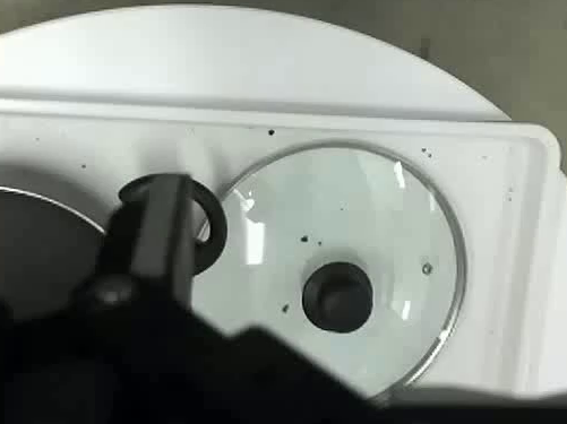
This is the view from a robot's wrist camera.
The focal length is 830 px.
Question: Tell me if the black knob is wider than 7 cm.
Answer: no

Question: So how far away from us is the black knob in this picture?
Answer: roughly 68.5 cm

